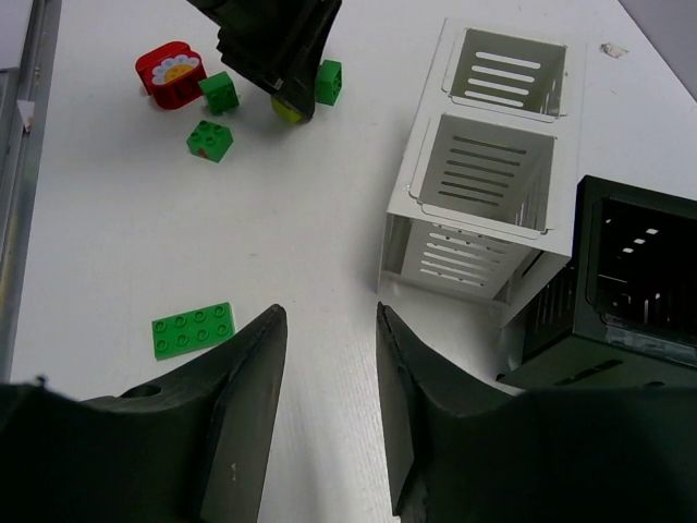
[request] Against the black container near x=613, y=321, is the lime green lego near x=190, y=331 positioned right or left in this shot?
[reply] left
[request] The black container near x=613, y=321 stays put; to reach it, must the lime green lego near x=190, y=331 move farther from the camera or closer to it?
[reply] closer
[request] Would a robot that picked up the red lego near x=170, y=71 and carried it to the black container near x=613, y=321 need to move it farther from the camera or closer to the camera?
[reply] closer
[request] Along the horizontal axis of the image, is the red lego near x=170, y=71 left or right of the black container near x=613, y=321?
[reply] left
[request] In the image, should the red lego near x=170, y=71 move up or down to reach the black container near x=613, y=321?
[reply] down
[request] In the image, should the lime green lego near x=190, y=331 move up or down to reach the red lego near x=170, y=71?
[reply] up
